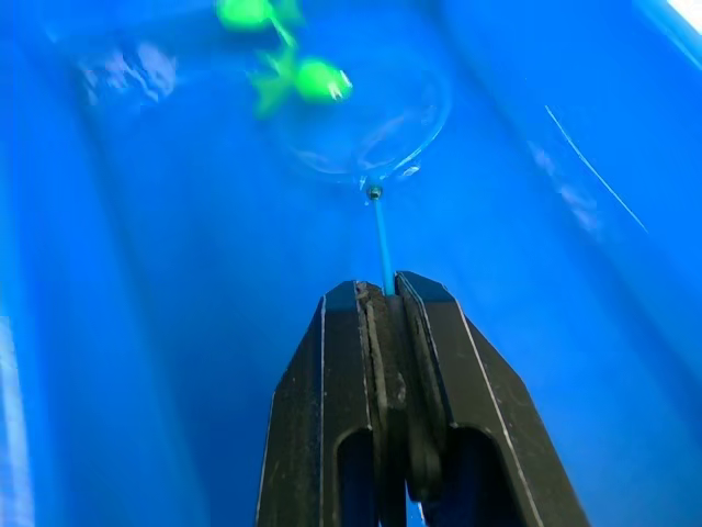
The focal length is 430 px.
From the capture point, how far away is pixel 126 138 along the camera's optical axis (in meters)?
0.164

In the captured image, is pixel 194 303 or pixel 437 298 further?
pixel 194 303

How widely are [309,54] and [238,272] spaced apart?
3.81 inches

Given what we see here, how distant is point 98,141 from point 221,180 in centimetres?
5.0

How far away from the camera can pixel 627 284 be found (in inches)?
5.85

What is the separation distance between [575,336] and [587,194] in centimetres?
5.4

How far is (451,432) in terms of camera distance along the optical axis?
56 mm

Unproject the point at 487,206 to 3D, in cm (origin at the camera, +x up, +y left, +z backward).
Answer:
(2.0, -5.2, -16.2)

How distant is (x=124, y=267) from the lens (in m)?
0.145

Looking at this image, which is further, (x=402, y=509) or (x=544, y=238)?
(x=544, y=238)

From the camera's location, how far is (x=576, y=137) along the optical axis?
0.159m

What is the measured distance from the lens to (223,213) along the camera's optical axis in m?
0.155

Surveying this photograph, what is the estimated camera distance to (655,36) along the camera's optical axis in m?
0.122

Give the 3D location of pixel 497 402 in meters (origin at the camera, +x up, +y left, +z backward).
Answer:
(-0.019, -0.020, -0.059)

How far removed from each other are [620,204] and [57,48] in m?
0.227

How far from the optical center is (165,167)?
16.1 cm

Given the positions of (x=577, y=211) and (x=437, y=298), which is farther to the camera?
(x=577, y=211)
